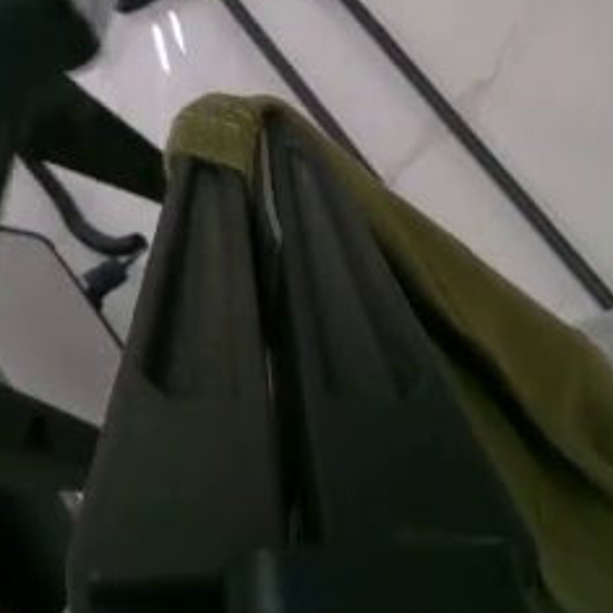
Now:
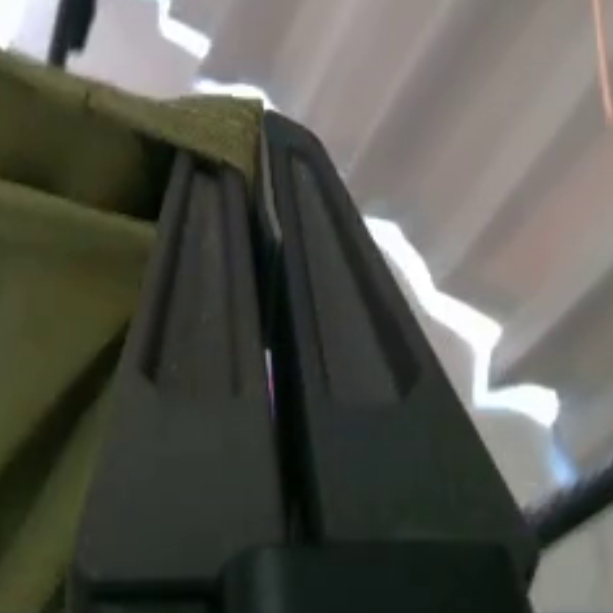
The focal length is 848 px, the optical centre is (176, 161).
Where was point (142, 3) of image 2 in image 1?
out of view
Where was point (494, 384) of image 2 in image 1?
out of view
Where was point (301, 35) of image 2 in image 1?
out of view
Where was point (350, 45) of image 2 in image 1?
out of view
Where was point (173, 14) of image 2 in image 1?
out of view
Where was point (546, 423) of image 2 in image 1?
out of view
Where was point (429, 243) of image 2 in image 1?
out of view
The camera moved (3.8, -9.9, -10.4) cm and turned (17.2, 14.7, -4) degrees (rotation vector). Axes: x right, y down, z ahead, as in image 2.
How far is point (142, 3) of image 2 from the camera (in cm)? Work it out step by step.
Same point in image 1: out of view, so can't triangulate
Depth ≈ 193.3 cm
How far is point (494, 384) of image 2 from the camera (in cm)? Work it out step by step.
Same point in image 1: out of view, so can't triangulate
Depth ≈ 140.8 cm
